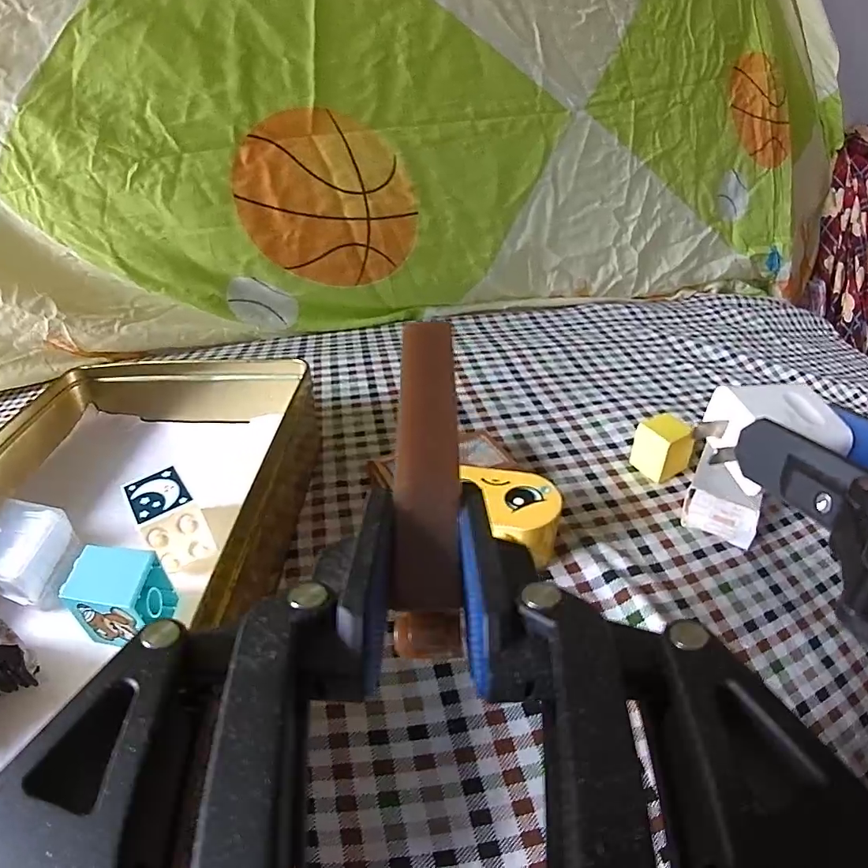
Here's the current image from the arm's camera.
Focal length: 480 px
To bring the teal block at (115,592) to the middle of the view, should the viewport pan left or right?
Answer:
Left
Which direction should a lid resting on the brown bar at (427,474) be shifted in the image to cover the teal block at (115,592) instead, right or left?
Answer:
Left
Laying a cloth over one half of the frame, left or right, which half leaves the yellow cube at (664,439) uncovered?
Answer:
Left
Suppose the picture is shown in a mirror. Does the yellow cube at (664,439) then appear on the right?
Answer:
No
